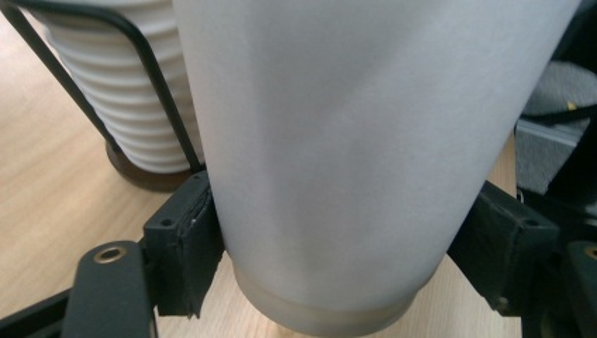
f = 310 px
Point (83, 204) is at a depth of 20.8 cm.
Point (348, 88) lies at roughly 4.3 cm from the camera.
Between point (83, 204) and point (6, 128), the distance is 11.0 cm.
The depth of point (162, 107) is 16.9 cm.
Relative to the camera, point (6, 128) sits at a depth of 24.4 cm.
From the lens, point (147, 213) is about 20.8 cm away.
